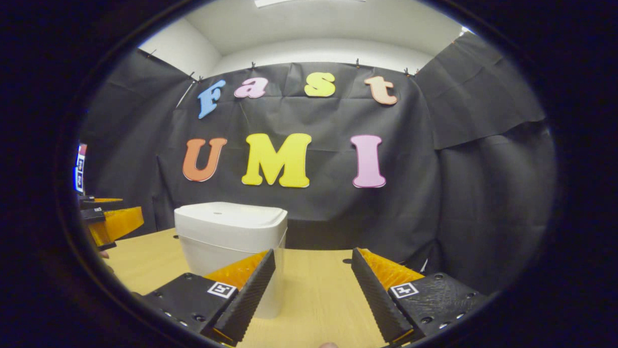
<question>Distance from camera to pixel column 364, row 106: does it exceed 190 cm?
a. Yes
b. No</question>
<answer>b.</answer>
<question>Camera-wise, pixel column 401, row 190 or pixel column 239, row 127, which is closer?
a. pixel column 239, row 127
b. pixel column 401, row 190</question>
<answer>b.</answer>
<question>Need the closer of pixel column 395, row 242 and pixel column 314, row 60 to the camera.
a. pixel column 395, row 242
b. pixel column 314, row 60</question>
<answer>a.</answer>
